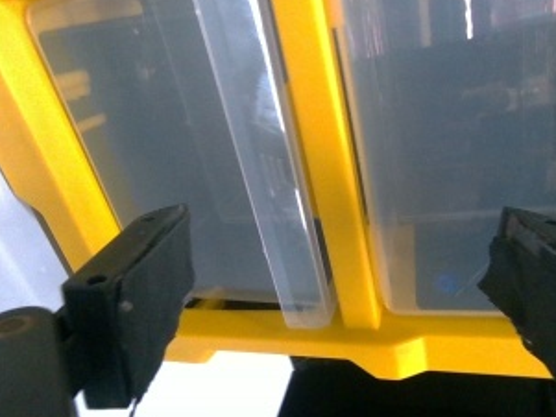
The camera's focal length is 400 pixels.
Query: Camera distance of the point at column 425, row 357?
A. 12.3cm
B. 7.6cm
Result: A.
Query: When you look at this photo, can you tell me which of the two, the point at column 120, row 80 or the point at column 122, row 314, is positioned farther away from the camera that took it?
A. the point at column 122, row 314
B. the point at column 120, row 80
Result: B.
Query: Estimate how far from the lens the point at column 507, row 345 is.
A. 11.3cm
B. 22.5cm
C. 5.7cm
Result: A.
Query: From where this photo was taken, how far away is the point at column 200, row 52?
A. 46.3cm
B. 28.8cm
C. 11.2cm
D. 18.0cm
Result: C.
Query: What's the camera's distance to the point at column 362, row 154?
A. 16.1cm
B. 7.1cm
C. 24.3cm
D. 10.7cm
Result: D.
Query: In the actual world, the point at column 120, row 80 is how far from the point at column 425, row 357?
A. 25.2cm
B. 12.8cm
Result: B.
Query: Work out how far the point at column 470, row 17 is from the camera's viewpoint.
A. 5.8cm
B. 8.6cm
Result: B.
